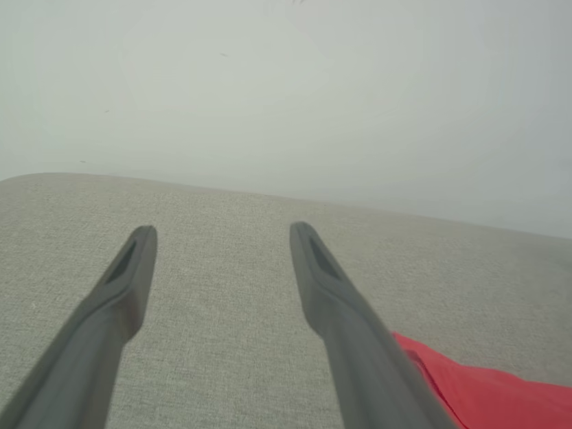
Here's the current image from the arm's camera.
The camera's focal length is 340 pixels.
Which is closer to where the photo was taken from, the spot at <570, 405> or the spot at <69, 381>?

The spot at <69, 381>

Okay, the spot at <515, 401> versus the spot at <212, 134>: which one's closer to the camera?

The spot at <515, 401>

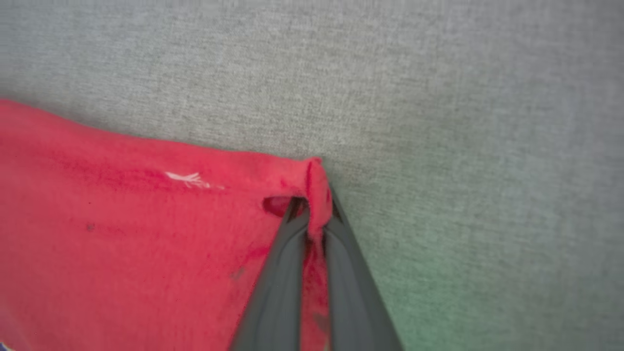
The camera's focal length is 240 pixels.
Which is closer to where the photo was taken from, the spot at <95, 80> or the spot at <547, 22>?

The spot at <547, 22>

